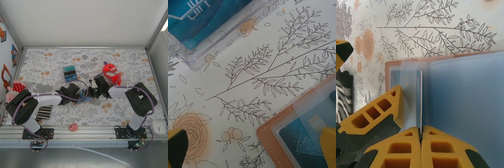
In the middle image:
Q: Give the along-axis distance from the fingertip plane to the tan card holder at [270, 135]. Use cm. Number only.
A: 1.2
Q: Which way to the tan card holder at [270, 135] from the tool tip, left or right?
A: right
